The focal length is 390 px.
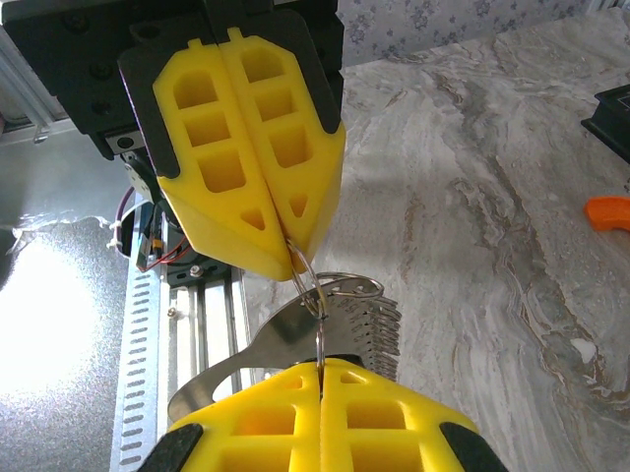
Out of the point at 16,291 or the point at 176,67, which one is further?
the point at 16,291

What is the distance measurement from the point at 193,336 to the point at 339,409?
13.67 inches

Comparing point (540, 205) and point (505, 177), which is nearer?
point (540, 205)

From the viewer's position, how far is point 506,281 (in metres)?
0.381

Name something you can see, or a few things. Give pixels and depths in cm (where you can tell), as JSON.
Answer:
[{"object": "keyring", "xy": [317, 295]}, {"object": "flat silvery toothed key", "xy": [295, 334], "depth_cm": 12.8}]

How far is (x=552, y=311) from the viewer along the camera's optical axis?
35.7 cm

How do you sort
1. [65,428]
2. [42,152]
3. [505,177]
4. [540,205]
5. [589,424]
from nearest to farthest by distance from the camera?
[589,424], [65,428], [540,205], [505,177], [42,152]

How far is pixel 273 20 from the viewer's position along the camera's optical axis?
0.110 meters

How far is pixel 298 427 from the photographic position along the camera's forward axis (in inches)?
2.51

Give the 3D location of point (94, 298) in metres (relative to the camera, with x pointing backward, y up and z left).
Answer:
(-0.426, -0.069, 0.247)

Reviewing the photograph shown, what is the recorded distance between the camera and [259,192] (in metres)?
0.099

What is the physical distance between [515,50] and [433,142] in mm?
265

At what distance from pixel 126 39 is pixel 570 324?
0.397 metres

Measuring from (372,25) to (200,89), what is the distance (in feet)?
2.131

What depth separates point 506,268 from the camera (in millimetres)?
389

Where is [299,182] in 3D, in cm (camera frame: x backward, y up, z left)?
(-10.1, 1.4, 0.4)

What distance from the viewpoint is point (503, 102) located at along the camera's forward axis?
544mm

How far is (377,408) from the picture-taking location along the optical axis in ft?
0.237
